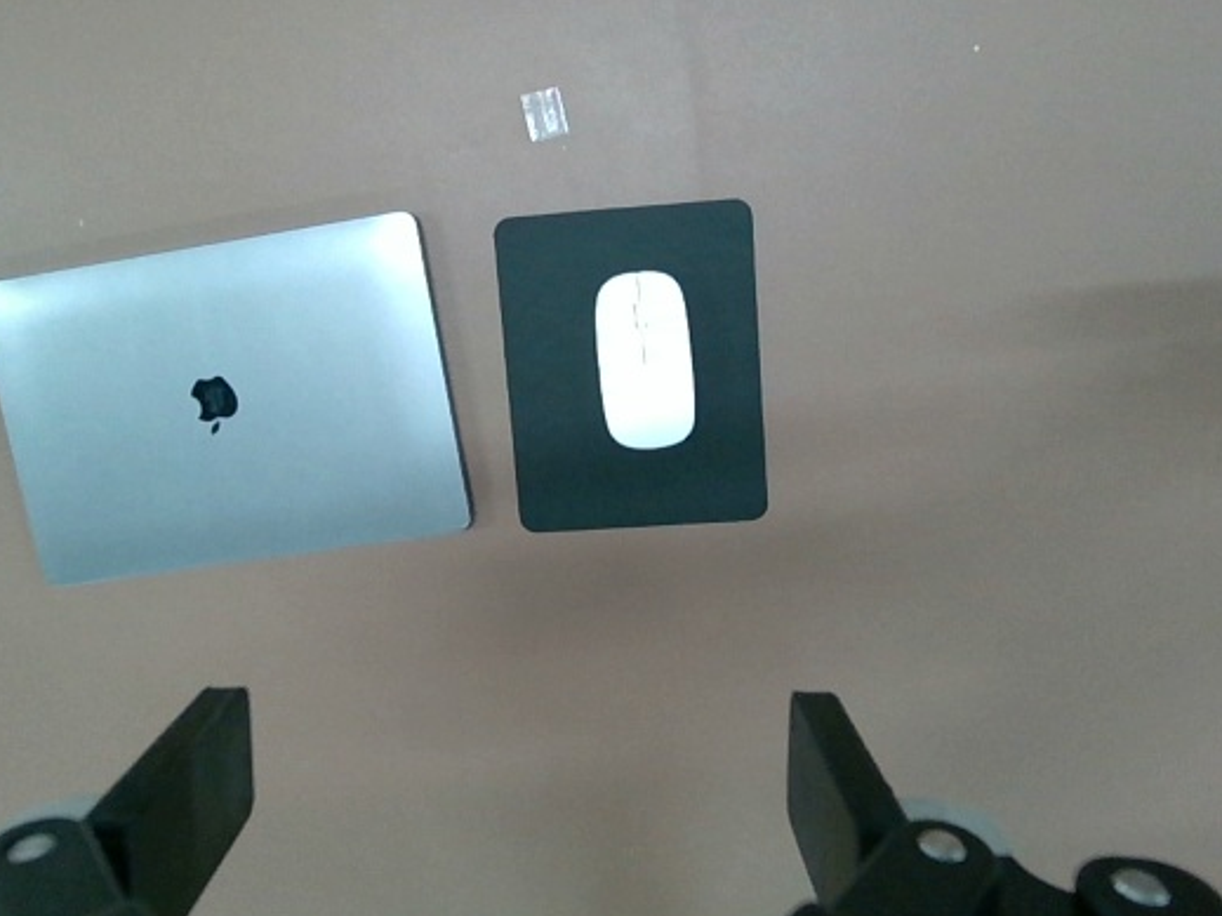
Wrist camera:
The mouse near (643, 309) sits 578 millimetres from the camera.
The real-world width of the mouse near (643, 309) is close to 58 millimetres.
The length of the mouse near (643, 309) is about 115 millimetres.
